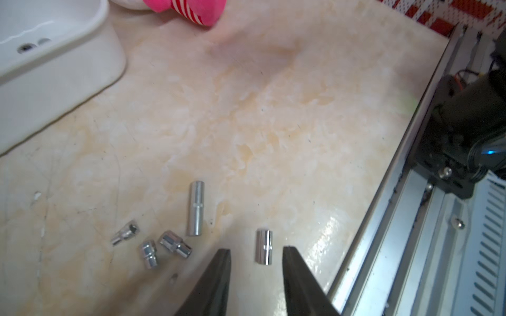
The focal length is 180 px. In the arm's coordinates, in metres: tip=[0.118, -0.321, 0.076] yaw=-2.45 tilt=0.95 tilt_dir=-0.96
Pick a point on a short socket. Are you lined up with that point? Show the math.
Short socket: at (263, 247)
Spot straight below the gripper: (246, 255)
Offset right in the picture ~ 0.016 m
Offset up in the picture ~ 0.005 m
Picture right, in the arm's axes = (cos(yaw), sin(yaw)) = (cos(-2.45), sin(-2.45)) = (-0.770, -0.638)
Picture up, in the arm's axes = (-sin(yaw), cos(yaw)) = (0.638, -0.770)
Move = offset right * picture right + offset up * picture up = 0.016 * (-0.770, -0.638) + 0.005 * (0.638, -0.770) = (-0.009, -0.014) m
New position = tip + move = (0.118, -0.321) + (-0.009, -0.014) = (0.109, -0.335) m
Distance to move = sqrt((-0.009)**2 + (-0.014)**2) = 0.017 m
Lined up (within 0.02 m)? 0.017 < 0.02, so yes
